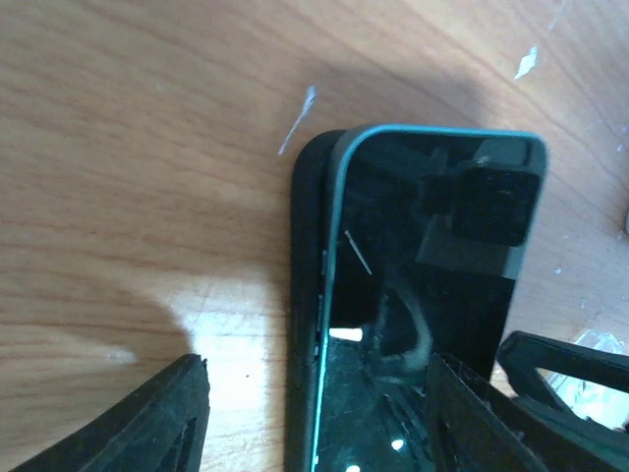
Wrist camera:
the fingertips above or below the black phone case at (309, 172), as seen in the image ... below
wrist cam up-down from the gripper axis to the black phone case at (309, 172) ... 4.7cm up
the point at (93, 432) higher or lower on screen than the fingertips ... lower
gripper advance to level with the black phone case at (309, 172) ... 1.9cm
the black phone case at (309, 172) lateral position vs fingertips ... 0.2cm to the left
